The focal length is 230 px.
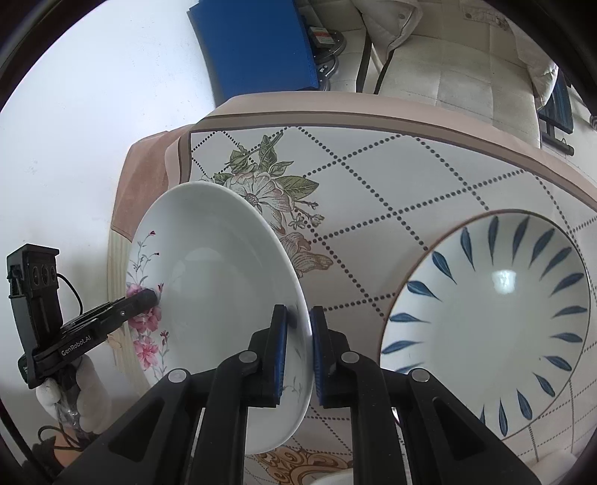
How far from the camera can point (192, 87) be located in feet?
1.642

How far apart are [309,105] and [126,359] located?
0.734 metres

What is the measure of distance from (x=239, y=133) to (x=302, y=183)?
4.26 inches

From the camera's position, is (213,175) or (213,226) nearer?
(213,226)

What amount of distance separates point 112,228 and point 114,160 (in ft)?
0.574

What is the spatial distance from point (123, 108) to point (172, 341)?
57.8cm

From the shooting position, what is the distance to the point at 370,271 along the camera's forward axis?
0.542 feet

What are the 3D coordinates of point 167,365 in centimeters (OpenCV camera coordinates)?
(-12.1, 10.6, 17.4)

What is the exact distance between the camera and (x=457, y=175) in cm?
12.9

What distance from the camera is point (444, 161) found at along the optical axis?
133 mm

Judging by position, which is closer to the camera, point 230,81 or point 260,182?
point 260,182

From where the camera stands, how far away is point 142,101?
400mm

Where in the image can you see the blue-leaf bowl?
(496, 320)

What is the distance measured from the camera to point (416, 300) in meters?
0.136

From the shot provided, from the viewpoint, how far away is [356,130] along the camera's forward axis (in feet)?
0.543

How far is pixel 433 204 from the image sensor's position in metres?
0.140

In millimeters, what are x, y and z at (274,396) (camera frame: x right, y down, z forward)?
(-7, 48, 66)

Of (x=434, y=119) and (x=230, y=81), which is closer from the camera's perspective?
(x=434, y=119)
